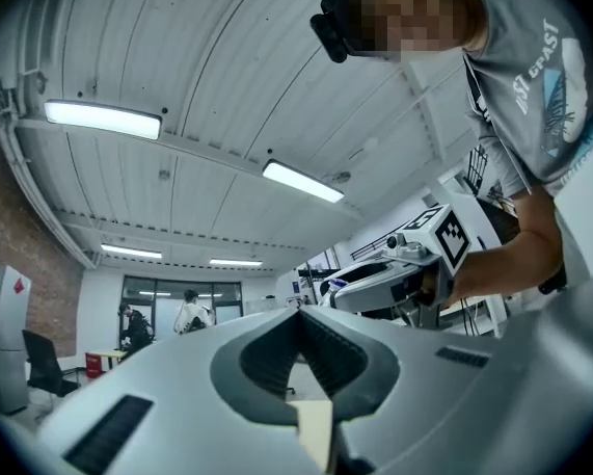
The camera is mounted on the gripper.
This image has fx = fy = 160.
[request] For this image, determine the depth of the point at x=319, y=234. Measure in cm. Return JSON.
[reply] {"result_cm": 403.0}
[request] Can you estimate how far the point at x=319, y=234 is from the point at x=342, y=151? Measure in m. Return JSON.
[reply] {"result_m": 2.409}
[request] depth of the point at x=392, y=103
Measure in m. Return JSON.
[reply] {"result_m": 1.296}
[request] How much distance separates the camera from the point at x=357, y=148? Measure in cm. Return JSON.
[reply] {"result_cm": 186.2}
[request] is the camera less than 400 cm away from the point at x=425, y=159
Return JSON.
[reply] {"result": true}
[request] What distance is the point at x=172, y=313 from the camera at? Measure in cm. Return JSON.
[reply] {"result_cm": 345.1}
